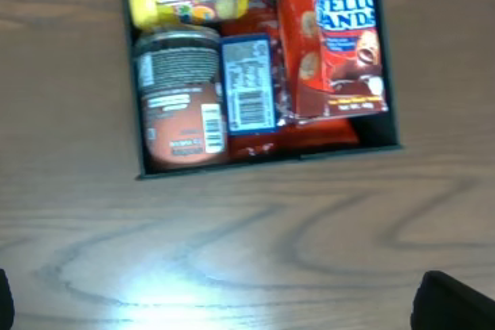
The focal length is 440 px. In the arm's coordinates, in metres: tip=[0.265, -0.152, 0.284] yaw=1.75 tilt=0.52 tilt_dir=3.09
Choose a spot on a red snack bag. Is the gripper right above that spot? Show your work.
Red snack bag: pixel (330, 37)
Spot straight below the gripper: (163, 192)
Gap right in the image ≈ 0.117 m
Gap up in the image ≈ 0.118 m
Image right, in the arm's axes = (cos(yaw), sin(yaw)) = (cos(1.75), sin(1.75)) = (-0.178, 0.984)
Image up, in the arm's axes = (-sin(yaw), cos(yaw)) = (-0.984, -0.178)
Move = gap right × image right + gap up × image up = 0.117 × (-0.178, 0.984) + 0.118 × (-0.984, -0.178) = (-0.137, 0.094) m
Goal = tip + move = (0.265, -0.152) + (-0.137, 0.094) = (0.128, -0.058) m
Distance to move = √((-0.137)² + 0.094²) = 0.166 m
Lined up (within 0.02 m)? 0.166 ≥ 0.02, so no
